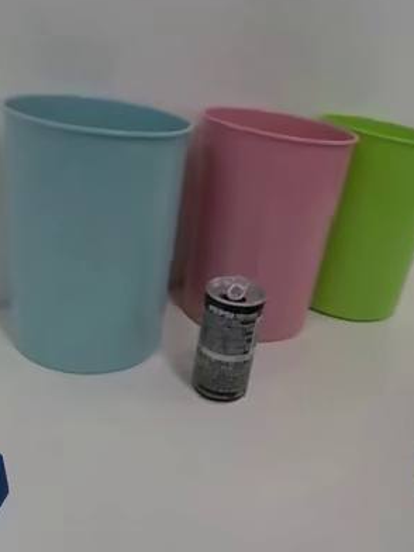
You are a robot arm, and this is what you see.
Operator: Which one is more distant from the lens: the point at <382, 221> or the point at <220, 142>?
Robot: The point at <382, 221>
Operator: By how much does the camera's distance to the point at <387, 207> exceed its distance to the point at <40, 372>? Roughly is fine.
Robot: ~113 millimetres
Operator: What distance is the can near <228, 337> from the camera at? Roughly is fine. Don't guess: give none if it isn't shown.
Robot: ~466 millimetres
